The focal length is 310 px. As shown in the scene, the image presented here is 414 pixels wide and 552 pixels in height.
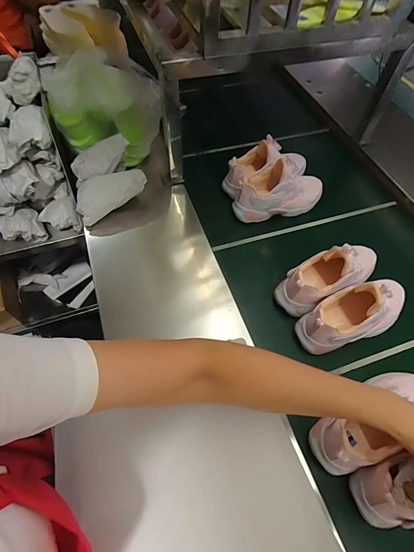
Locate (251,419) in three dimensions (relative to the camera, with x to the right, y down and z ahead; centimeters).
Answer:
(5.7, 18.4, 39.5)

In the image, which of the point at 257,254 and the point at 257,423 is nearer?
the point at 257,423

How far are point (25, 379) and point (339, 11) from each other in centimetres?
75.5

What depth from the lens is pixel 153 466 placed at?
14.43 inches

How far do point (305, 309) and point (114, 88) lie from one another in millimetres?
625

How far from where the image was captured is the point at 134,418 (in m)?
0.378

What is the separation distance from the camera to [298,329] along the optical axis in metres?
0.545

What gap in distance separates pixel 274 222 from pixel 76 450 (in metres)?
0.565

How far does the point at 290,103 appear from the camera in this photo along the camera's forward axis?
1007 millimetres

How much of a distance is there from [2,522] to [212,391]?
0.635 ft

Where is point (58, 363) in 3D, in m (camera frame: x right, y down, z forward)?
(-0.115, 0.067, 0.238)

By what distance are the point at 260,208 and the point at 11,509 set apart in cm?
60.9

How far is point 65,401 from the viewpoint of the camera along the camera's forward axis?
0.235 meters

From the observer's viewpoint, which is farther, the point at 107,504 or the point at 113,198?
the point at 113,198

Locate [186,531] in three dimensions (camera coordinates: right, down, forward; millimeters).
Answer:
(-23, 283, 341)

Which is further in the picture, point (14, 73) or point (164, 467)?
point (14, 73)

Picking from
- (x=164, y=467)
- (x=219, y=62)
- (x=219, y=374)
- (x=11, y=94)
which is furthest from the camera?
(x=11, y=94)

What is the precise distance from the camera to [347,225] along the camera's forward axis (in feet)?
2.303

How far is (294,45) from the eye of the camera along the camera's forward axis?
1.812ft

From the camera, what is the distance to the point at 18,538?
0.231 m

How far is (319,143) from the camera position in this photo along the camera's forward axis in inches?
37.65

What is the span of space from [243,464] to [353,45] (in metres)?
0.727

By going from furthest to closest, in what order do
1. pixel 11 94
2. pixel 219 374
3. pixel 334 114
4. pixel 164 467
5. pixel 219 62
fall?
pixel 334 114, pixel 11 94, pixel 219 62, pixel 164 467, pixel 219 374
